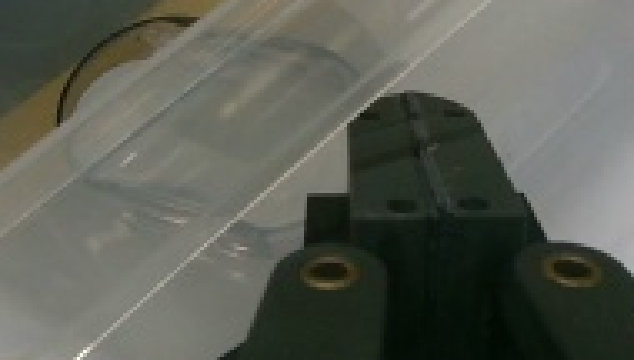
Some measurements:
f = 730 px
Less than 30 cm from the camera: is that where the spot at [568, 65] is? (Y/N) Y
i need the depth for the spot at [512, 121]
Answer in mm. ~175 mm
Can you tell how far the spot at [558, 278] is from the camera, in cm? ~7.0 cm
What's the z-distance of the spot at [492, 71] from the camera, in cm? ~17.3 cm
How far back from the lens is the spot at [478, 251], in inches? ~3.0 in
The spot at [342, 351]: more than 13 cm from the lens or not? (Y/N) N
